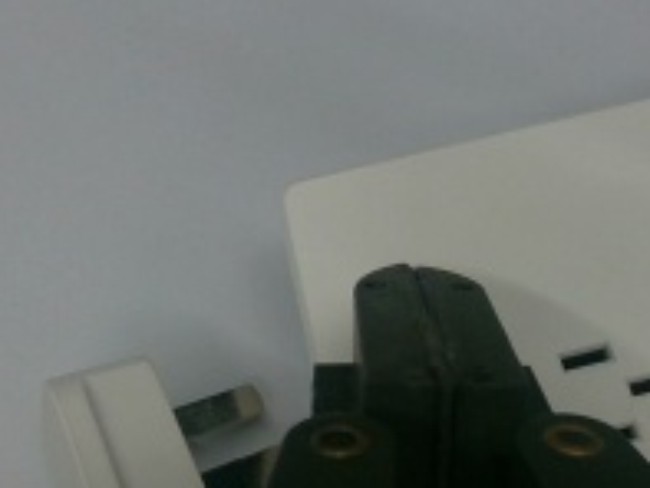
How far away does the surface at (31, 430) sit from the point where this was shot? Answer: 139mm
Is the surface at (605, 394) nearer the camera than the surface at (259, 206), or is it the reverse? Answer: the surface at (605, 394)
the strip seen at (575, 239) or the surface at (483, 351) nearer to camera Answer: the surface at (483, 351)
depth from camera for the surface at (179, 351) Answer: 142mm
